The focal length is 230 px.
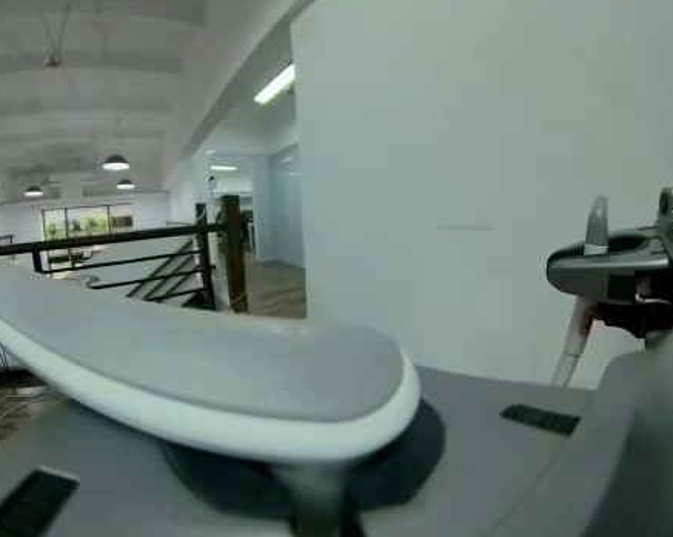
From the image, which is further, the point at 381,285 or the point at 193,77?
the point at 193,77

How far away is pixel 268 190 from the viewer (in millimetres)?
4645

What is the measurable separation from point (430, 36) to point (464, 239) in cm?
59.9

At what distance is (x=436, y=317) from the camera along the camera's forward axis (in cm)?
71.2

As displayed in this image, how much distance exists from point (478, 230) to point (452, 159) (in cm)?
19.9

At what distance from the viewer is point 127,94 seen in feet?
8.096

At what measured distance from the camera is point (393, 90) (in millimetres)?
612

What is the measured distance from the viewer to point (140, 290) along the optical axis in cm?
160.3

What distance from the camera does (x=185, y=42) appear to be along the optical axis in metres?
1.906

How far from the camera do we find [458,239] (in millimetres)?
618

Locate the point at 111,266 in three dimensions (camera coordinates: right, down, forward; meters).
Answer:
(-1.757, 0.062, 1.340)

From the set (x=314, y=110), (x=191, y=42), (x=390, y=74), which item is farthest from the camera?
(x=191, y=42)

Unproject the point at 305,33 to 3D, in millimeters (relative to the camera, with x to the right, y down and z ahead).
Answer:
(-94, -1099, 756)

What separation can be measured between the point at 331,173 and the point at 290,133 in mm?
3701

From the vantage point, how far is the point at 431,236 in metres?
0.669

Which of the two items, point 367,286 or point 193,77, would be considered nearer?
point 367,286

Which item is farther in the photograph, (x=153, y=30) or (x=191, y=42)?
(x=191, y=42)

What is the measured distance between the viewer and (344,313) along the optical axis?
0.996 metres

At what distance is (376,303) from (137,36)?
420.3 cm

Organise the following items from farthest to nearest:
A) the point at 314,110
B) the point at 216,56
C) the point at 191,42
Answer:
the point at 191,42 → the point at 216,56 → the point at 314,110

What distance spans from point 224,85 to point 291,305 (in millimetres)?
2345

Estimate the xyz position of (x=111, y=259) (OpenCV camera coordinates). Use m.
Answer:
(-1.779, -0.001, 1.351)

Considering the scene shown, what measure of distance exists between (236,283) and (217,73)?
1.994m
